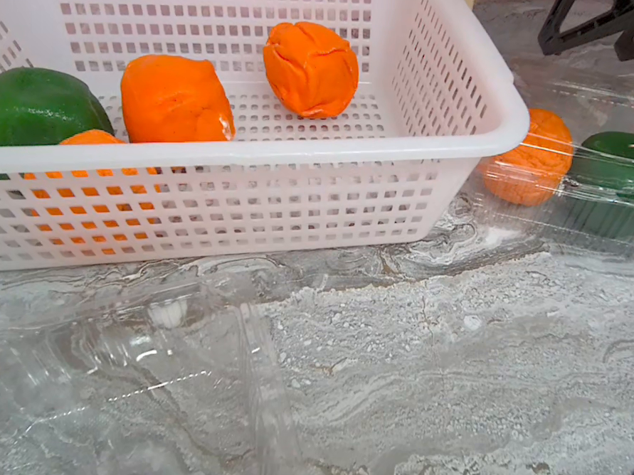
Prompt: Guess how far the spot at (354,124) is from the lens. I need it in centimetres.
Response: Roughly 41.1 cm.

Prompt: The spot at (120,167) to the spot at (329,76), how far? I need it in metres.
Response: Roughly 0.210 m.

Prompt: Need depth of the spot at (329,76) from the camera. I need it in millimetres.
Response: Roughly 379 mm.

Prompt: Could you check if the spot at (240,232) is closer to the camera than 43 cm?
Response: Yes.

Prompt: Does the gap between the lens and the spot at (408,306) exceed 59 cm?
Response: No.

